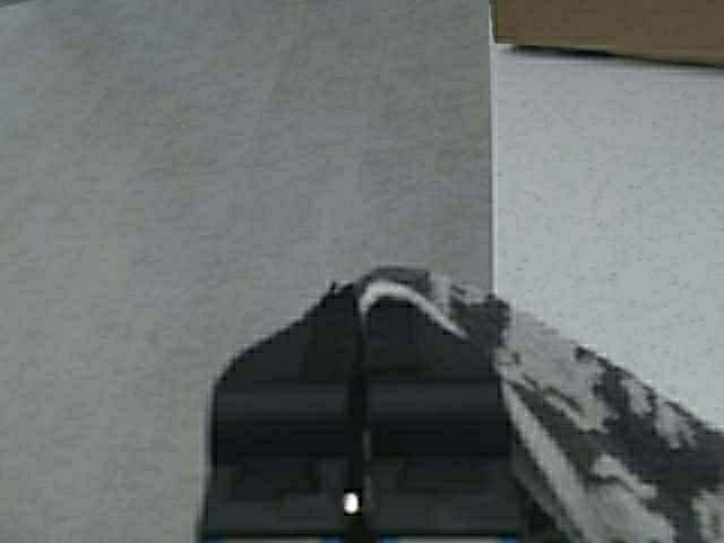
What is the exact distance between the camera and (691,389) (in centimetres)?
32.0
